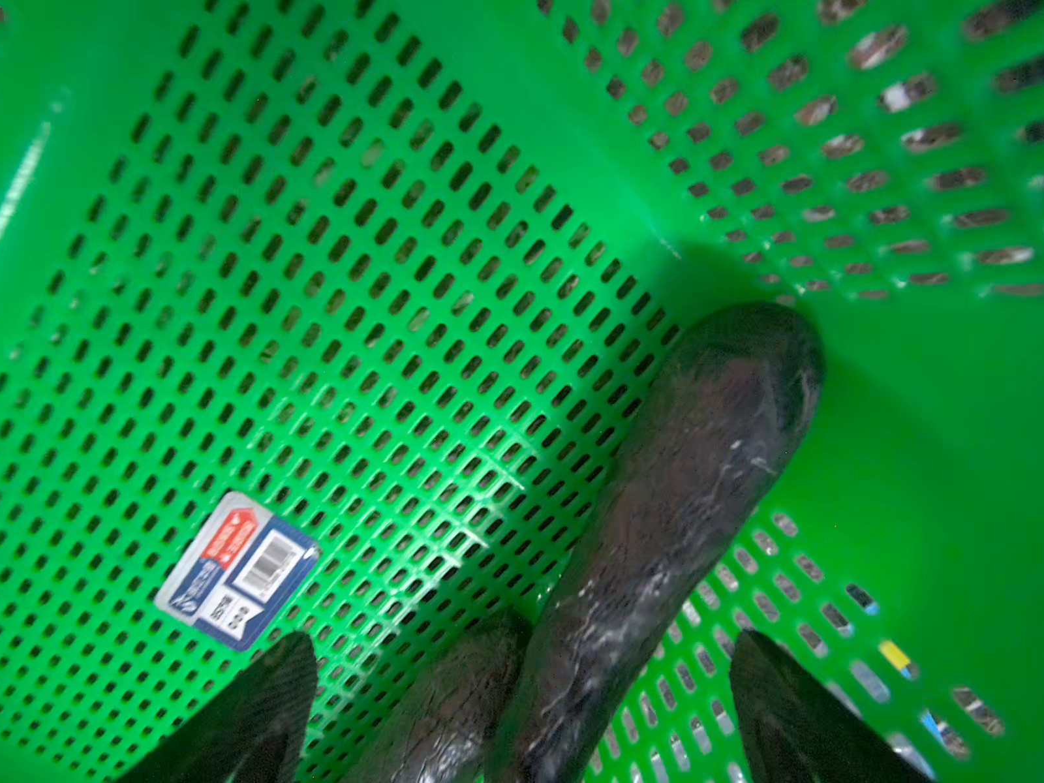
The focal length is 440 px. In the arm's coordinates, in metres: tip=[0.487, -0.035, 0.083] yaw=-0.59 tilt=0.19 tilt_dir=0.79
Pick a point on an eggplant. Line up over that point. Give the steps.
Eggplant: at (723, 422)
Going straight down, the gripper lands at: (516, 510)
Gap right in the image ≈ 0.051 m
Gap up in the image ≈ 0.040 m
Image right, in the arm's axes = (cos(yaw), sin(yaw)) = (cos(-0.59), sin(-0.59)) = (0.831, -0.556)
Image up, in the arm's axes = (-sin(yaw), cos(yaw)) = (0.556, 0.831)
Move = gap right × image right + gap up × image up = 0.051 × (0.831, -0.556) + 0.040 × (0.556, 0.831) = (0.065, 0.005) m
New position = tip + move = (0.487, -0.035) + (0.065, 0.005) = (0.552, -0.030) m
Length of the move = √(0.065² + 0.005²) = 0.065 m
Lined up already (within 0.02 m)? 0.065 ≥ 0.02, so no
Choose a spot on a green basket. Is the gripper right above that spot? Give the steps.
Green basket: at (314, 256)
Going straight down, the gripper lands at: (516, 510)
Gap right in the image ≈ -0.058 m
Gap up in the image ≈ 0.078 m
Image right, in the arm's axes = (cos(yaw), sin(yaw)) = (cos(-0.59), sin(-0.59)) = (0.831, -0.556)
Image up, in the arm's axes = (-sin(yaw), cos(yaw)) = (0.556, 0.831)
Move = gap right × image right + gap up × image up = -0.058 × (0.831, -0.556) + 0.078 × (0.556, 0.831) = (-0.005, 0.097) m
New position = tip + move = (0.487, -0.035) + (-0.005, 0.097) = (0.482, 0.062) m
Length of the move = √((-0.005)² + 0.097²) = 0.097 m
Lined up (within 0.02 m)? 0.097 ≥ 0.02, so no
